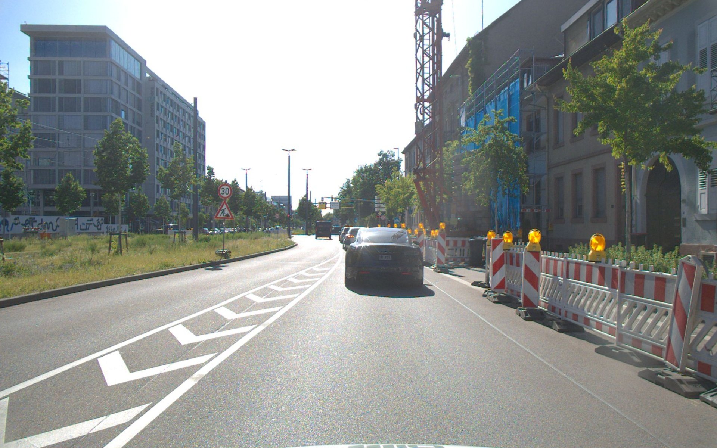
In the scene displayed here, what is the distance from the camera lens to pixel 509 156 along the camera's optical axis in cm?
2622

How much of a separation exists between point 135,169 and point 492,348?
2191 centimetres

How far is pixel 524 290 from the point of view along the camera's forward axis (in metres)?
10.4

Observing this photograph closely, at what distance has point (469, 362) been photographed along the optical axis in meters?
6.83

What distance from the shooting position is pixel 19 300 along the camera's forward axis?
1069 cm

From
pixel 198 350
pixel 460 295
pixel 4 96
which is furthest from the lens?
pixel 4 96

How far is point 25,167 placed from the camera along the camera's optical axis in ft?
55.9

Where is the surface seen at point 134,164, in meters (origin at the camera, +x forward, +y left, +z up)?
(25.84, 9.83, 2.30)

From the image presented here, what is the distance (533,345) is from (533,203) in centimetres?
2667

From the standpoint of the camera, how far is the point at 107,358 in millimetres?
6833

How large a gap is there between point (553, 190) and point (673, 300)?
24.9m

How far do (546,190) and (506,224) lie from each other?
2.84m

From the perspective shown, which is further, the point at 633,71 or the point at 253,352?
the point at 633,71

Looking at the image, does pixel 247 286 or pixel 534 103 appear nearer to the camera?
pixel 247 286

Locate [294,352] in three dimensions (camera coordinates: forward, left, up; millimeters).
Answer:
(7400, 853, -1543)

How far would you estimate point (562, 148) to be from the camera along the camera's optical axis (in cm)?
2933

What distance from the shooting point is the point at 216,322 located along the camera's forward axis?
9.40 metres

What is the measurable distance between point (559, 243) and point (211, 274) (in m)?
18.5

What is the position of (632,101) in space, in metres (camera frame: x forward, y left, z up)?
(13.90, -6.17, 2.61)

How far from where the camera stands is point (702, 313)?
5971 mm

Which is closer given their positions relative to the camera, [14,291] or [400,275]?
[14,291]

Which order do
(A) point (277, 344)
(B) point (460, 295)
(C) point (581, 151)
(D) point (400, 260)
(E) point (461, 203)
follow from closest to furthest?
(A) point (277, 344)
(B) point (460, 295)
(D) point (400, 260)
(C) point (581, 151)
(E) point (461, 203)

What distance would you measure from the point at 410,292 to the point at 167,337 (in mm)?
6862
